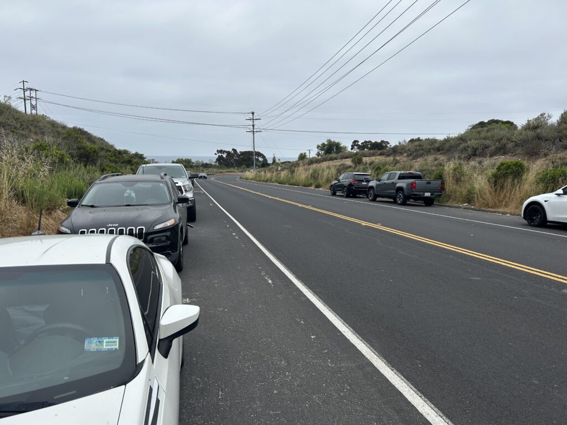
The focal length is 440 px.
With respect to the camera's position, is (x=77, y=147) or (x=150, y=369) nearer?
(x=150, y=369)

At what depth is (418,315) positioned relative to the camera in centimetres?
537

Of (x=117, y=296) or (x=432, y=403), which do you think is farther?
(x=432, y=403)

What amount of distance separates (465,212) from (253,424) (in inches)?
678

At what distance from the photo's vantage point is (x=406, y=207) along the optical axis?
67.8 ft

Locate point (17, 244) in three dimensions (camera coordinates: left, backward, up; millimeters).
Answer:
(1787, -2928, -214)

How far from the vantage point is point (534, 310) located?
5512 millimetres

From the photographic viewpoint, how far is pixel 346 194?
28.7m

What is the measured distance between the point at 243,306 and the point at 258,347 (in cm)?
132

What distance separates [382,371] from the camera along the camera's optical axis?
3.95m

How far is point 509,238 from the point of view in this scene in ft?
36.3

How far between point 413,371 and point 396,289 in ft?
8.60

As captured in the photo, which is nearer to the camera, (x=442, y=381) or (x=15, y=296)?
(x=15, y=296)

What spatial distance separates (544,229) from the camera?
12766 mm

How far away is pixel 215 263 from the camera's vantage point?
8.35 meters

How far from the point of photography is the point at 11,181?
9.81 metres

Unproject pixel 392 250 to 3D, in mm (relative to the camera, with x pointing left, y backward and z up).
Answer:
(-2348, -9406, -830)

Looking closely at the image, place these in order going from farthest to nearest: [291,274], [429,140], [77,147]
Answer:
1. [429,140]
2. [77,147]
3. [291,274]

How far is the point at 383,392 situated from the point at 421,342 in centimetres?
116

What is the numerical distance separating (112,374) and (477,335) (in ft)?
13.1

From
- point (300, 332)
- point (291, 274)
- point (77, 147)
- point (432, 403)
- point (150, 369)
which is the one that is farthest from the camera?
point (77, 147)

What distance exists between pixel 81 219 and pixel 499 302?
6.25m

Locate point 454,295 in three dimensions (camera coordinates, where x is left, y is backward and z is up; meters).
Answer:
(-2.42, -6.17, -1.17)
